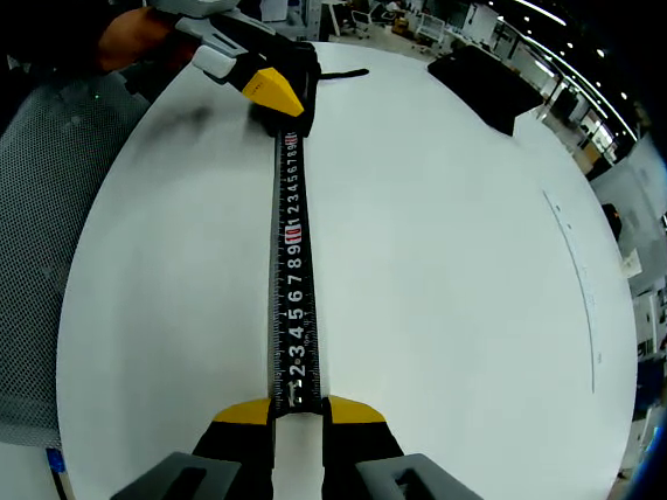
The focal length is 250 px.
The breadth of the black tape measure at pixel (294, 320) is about 0.022 m.
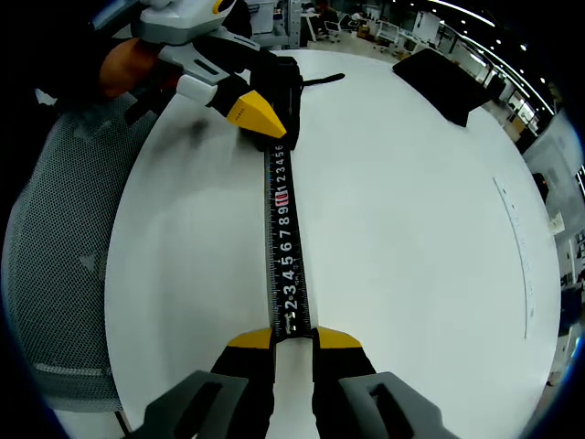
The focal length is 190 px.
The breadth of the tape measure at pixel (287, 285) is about 0.024 m.
